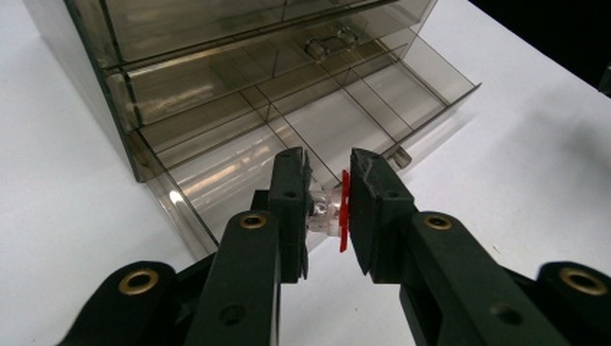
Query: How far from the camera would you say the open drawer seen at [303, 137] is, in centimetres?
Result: 20.1 cm
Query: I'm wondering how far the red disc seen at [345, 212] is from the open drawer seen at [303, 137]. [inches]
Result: 4.4 in
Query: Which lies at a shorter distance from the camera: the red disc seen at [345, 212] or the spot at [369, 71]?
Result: the red disc seen at [345, 212]
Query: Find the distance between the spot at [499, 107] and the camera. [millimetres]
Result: 276 mm
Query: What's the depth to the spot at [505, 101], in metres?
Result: 0.283 m
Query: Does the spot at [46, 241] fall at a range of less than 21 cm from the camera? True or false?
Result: true
